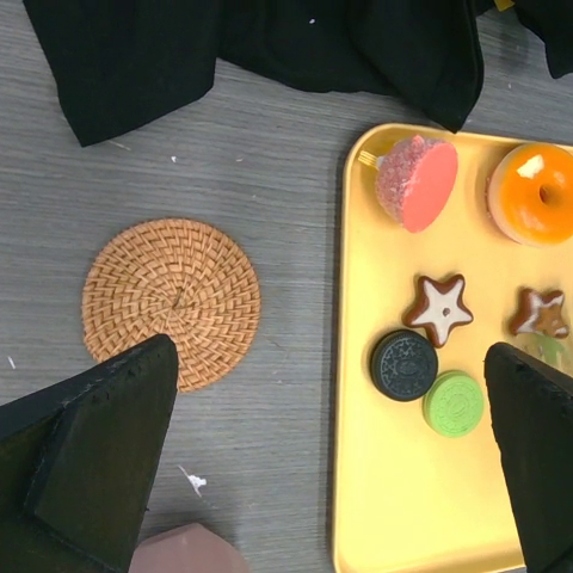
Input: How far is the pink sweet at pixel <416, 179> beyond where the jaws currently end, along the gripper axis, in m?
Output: About 0.146 m
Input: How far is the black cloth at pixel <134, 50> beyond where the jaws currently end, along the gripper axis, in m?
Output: About 0.170 m
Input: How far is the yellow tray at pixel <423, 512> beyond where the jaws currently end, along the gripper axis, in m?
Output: About 0.028 m
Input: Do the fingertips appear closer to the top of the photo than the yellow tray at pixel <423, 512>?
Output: Yes
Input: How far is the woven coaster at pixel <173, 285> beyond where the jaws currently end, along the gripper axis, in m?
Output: About 0.104 m
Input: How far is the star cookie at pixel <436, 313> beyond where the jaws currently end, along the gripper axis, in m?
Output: About 0.122 m
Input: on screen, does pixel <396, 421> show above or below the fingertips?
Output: Below
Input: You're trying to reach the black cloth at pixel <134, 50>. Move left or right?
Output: Left
